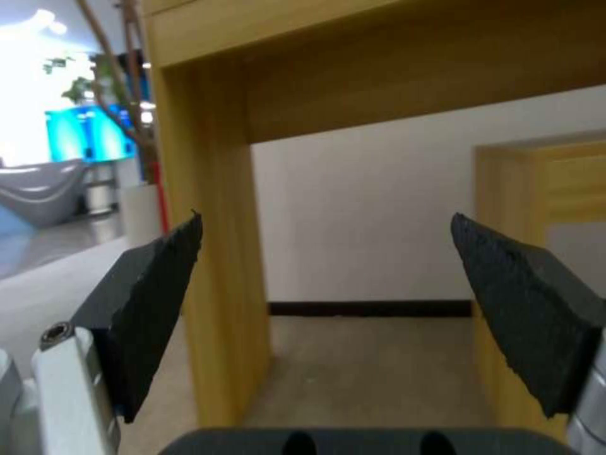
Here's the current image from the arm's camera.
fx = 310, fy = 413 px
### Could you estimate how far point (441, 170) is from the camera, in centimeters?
It's 115.3 cm away.

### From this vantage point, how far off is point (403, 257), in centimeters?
Close to 124.7 cm.

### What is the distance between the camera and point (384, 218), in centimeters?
That's 125.2 cm.

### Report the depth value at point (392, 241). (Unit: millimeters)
It's about 1251 mm away.

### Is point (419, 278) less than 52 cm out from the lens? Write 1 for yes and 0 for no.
0

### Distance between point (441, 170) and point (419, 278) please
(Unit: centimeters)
Somewhere around 33.2 cm.

